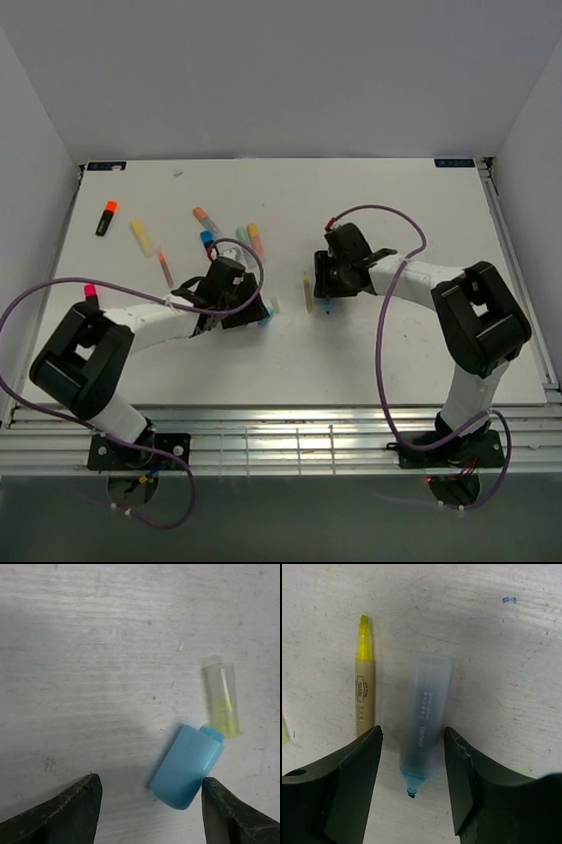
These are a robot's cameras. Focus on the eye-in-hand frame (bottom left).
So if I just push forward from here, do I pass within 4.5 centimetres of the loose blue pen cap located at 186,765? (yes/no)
yes

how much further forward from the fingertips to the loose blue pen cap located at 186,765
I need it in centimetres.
0.8

